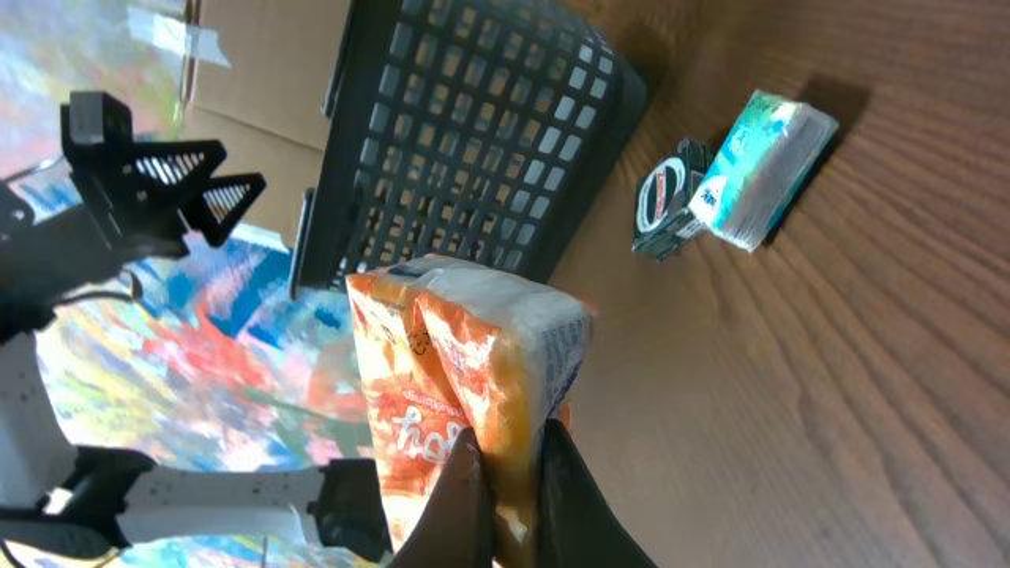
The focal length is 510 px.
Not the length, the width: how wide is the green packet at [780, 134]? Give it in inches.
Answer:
about 1.9 in
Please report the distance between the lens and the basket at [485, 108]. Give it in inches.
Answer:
about 18.6 in
